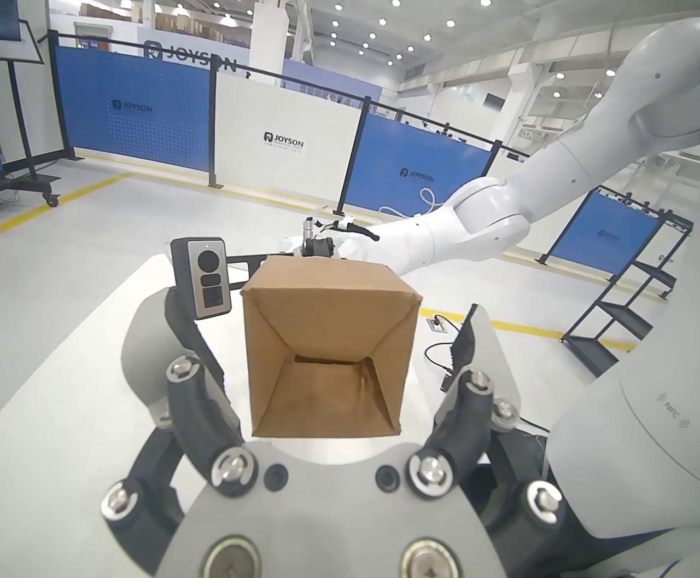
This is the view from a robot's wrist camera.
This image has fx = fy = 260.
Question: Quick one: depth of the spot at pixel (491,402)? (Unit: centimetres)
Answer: 7.5cm.

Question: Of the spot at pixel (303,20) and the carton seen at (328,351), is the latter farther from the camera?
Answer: No

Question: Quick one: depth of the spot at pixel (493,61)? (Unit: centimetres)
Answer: Close to 437.6cm.

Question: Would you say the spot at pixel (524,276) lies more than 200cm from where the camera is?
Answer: Yes

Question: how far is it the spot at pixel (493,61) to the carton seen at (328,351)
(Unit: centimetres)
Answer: 661.9cm

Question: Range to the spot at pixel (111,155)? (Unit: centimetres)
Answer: About 259.8cm from the camera.

